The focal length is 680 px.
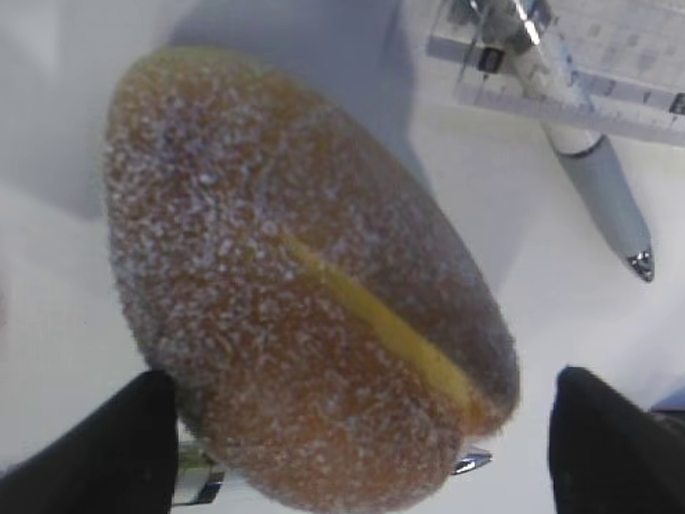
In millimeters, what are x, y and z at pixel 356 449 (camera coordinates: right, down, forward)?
(2, 31, 112)

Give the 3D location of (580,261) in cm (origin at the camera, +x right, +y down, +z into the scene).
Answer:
(6.6, 0.1, 18.8)

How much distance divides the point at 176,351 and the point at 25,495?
3.0 cm

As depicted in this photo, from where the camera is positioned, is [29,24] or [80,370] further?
[80,370]

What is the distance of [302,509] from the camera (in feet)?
0.408

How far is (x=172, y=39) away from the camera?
0.430 ft

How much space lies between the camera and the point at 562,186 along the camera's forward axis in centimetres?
17.4

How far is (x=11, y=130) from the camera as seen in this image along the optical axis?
13.4cm

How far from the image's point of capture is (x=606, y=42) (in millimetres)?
148

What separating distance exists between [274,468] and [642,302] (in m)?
0.137

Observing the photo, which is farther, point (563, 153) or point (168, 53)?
point (563, 153)

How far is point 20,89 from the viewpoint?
130 millimetres

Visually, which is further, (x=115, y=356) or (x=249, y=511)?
(x=249, y=511)

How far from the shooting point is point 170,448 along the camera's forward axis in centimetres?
11.5

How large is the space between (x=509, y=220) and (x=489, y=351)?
0.064 metres

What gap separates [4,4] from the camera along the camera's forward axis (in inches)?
4.79
